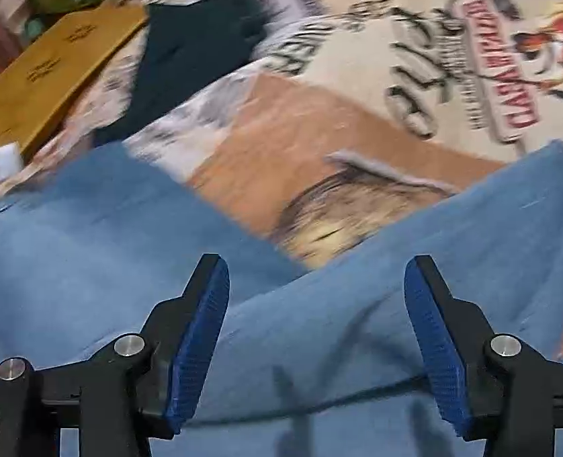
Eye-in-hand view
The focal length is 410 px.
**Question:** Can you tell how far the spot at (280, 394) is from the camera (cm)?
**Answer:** 21.0 centimeters

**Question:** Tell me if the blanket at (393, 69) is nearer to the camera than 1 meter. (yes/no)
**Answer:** Yes

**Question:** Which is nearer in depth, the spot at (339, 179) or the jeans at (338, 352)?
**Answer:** The jeans at (338, 352)

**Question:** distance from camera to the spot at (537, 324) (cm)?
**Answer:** 21.4 centimeters

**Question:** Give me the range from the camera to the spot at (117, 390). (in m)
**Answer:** 0.068 meters

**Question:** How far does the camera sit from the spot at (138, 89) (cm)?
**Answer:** 54.9 centimeters

